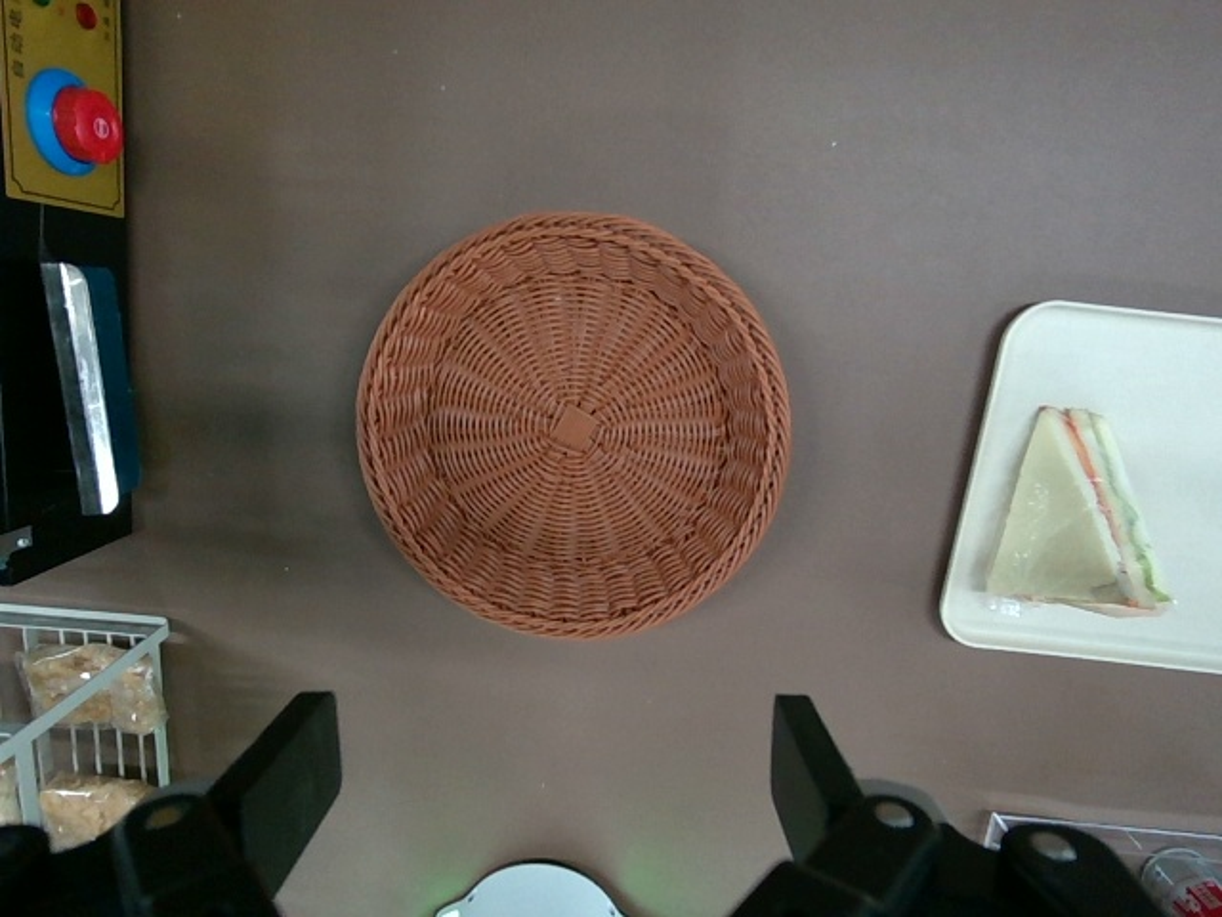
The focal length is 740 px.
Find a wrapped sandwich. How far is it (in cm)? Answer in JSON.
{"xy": [1079, 514], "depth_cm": 52.8}
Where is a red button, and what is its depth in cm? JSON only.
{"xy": [90, 127], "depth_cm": 44.5}
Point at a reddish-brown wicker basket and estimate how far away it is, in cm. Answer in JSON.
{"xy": [573, 421], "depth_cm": 53.5}
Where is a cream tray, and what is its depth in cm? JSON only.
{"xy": [1167, 381], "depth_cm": 52.7}
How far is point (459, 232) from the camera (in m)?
0.52
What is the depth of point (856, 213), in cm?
50.8
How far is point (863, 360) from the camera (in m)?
0.53
